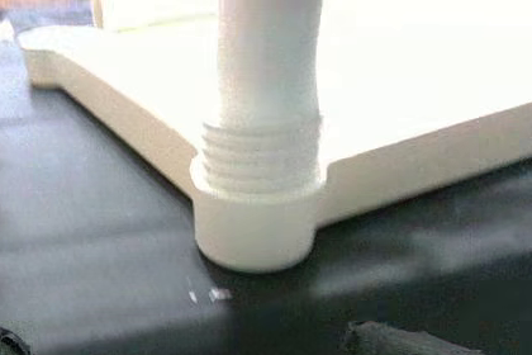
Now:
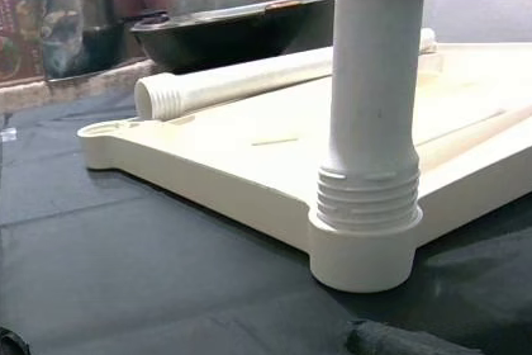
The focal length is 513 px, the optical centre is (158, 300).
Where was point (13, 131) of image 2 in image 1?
[8, 28]
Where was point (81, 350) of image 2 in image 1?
[77, 252]
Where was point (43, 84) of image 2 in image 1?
out of view
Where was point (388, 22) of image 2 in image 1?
out of view
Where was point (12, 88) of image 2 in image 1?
out of view
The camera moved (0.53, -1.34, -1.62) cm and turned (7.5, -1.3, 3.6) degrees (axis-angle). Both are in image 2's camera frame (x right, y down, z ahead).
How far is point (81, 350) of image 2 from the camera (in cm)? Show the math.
In image 1: (77, 252)
Lens distortion: small
With the camera's turn undone = (77, 252) rotated by (-7.5, 1.3, -3.6) degrees = (88, 324)
Disparity in y = 324 - 350 = -26 px
Pixels from centre = 324 - 300 = 24 px
Depth = (focal length * move down - pixels from centre * move ahead) / disparity = (513 * (-1.34) - 24 * (-1.62)) / (-26) = (-687.42 - (-38.88)) / (-26) = -648.54 / (-26) = 24.9 cm
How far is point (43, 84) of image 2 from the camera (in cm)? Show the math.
In image 1: out of view, so can't triangulate
Depth ≈ 120.1 cm
